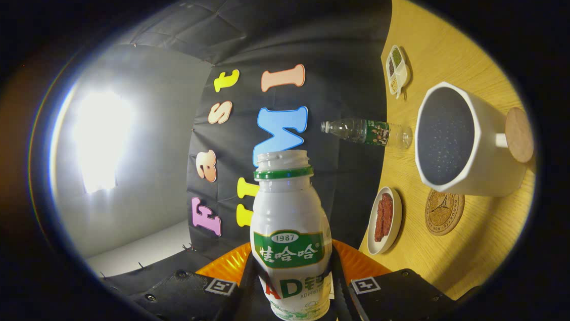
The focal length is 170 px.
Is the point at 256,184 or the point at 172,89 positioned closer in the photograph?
the point at 256,184

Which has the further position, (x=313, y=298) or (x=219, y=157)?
(x=219, y=157)

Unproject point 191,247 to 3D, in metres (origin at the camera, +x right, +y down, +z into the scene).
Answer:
(-0.801, 0.802, 1.035)

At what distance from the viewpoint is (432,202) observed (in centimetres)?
14.2

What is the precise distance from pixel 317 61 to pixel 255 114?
0.496 m

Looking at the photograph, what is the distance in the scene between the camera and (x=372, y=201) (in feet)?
2.086

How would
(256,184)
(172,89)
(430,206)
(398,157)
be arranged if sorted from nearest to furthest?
(430,206)
(398,157)
(256,184)
(172,89)

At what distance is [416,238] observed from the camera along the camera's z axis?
15.5 cm

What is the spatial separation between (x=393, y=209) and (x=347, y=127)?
208 millimetres

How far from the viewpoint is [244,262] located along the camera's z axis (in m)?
0.088

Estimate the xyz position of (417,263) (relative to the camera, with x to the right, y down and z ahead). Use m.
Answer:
(0.172, 0.149, 0.119)

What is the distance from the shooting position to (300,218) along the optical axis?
0.293 ft

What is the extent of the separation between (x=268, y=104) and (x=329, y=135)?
395 millimetres

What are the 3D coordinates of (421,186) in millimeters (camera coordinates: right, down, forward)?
(216, 41, 194)

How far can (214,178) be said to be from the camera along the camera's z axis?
103.3 cm

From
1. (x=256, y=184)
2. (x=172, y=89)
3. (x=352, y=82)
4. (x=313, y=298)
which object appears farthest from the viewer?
(x=172, y=89)

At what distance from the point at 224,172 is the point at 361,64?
1.067 m

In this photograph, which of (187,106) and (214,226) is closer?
(214,226)

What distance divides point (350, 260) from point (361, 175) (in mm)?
648

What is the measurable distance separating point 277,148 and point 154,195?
143.7cm

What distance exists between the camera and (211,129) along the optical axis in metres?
1.061

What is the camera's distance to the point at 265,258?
3.37 inches

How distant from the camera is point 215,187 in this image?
1027 millimetres
